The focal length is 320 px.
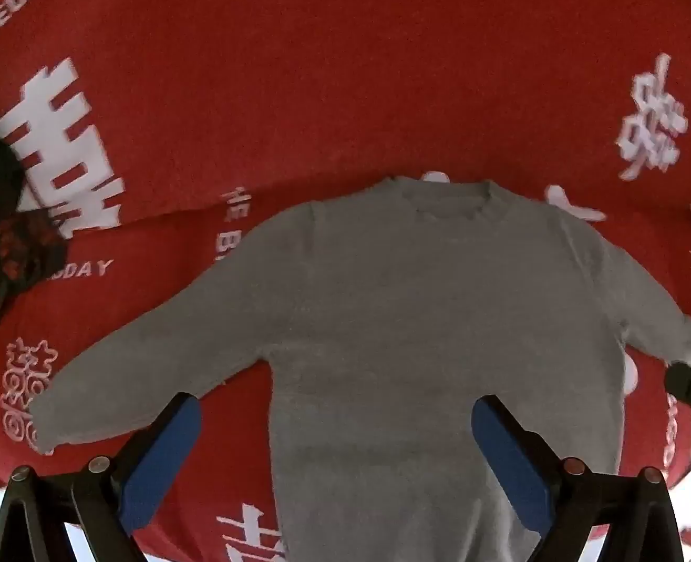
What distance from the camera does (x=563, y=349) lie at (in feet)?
0.82

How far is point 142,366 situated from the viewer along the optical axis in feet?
0.96

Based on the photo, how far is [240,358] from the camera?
0.917 ft

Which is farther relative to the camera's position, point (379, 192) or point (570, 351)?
point (379, 192)

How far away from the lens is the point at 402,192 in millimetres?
348

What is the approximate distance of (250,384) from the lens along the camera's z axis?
281mm

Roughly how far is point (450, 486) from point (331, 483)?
93 millimetres

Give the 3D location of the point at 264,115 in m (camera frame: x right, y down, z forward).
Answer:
(-0.078, -0.165, 0.286)

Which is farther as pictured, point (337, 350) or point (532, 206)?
point (532, 206)

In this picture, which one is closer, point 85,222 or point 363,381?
point 363,381

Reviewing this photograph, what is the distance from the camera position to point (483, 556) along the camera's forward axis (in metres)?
0.18

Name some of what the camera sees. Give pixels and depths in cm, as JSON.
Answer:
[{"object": "red bedspread", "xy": [331, 74], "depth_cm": 25.7}]

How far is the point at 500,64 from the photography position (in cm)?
23.5

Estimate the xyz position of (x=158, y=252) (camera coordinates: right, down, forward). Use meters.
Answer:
(-0.243, -0.040, 0.373)

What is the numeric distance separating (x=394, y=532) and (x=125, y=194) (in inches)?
18.93

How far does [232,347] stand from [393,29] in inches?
12.97

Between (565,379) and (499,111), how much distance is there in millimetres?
271

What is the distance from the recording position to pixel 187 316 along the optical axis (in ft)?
1.02
